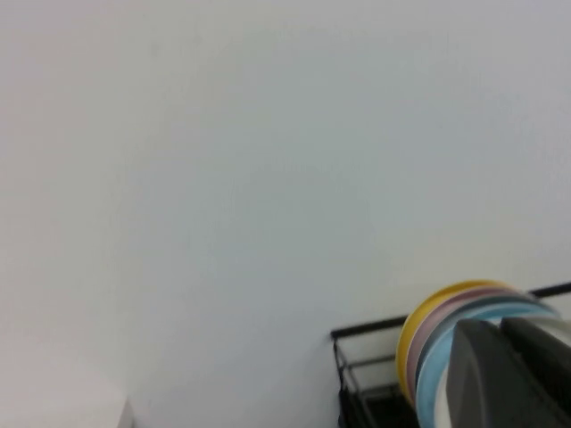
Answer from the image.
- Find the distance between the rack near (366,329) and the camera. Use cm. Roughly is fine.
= 70
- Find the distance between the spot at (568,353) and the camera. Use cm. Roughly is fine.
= 10
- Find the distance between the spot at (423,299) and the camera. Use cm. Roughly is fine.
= 69
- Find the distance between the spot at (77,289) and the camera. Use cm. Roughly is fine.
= 63
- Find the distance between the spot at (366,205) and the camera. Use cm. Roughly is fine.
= 65
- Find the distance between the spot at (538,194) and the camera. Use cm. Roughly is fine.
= 67
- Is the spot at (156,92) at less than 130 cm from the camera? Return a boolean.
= True
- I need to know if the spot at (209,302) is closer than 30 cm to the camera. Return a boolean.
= False
